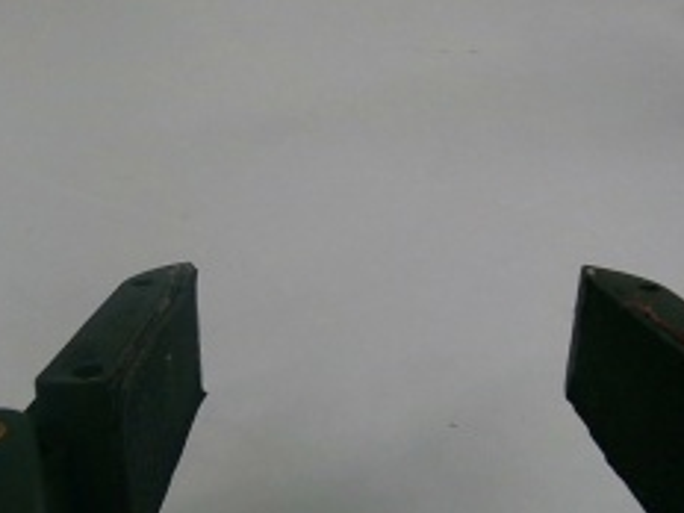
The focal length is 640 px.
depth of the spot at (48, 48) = 30.0 cm.
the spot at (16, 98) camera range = 27.0 cm.
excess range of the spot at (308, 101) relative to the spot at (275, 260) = 6.6 cm.
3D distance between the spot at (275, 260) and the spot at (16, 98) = 14.8 cm.
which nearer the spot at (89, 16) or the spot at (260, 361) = The spot at (260, 361).
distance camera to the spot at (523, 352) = 18.8 cm.
